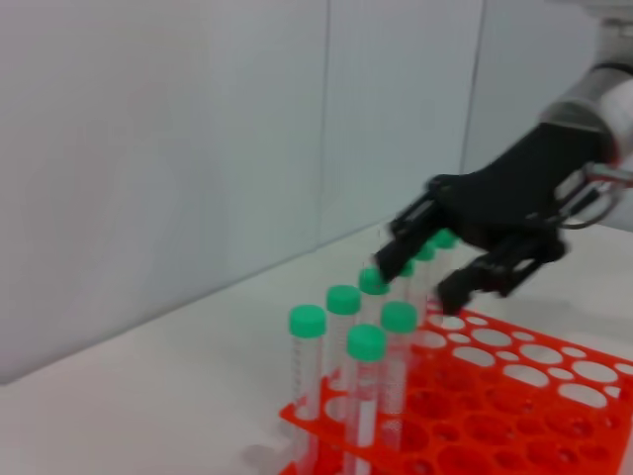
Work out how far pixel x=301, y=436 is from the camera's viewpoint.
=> Around 36.8 centimetres.
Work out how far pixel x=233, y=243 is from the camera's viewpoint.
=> Around 61.6 centimetres.
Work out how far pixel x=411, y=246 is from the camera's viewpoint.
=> Around 38.0 centimetres.
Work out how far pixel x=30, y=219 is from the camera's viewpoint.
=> Around 44.0 centimetres.
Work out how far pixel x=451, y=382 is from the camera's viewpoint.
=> Around 40.9 centimetres.
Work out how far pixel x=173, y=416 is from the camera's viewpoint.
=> Around 43.2 centimetres.
